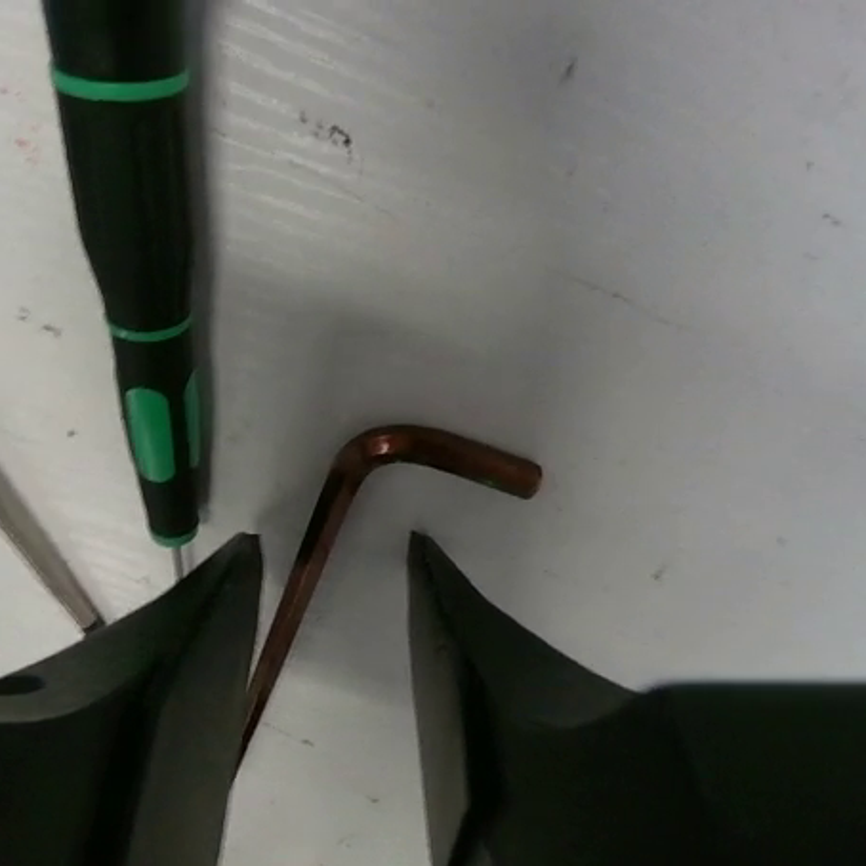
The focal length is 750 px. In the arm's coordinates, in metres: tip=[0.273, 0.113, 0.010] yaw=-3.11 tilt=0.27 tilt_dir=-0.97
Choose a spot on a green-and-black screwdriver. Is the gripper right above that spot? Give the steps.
Green-and-black screwdriver: at (121, 75)
Going straight down, the gripper lands at: (333, 552)
Offset right in the picture ≈ -0.021 m
Offset up in the picture ≈ 0.088 m
Picture right, in the arm's axes = (cos(yaw), sin(yaw)) = (cos(-3.11), sin(-3.11)) = (-1.000, -0.032)
Picture up, in the arm's axes = (-sin(yaw), cos(yaw)) = (0.032, -1.000)
Move = offset right × picture right + offset up × picture up = -0.021 × (-1.000, -0.032) + 0.088 × (0.032, -1.000) = (0.024, -0.087) m
Goal = tip + move = (0.273, 0.113) + (0.024, -0.087) = (0.297, 0.026) m
Distance to move = √(0.024² + (-0.087)²) = 0.090 m
Lined up (within 0.02 m)? 0.090 ≥ 0.02, so no
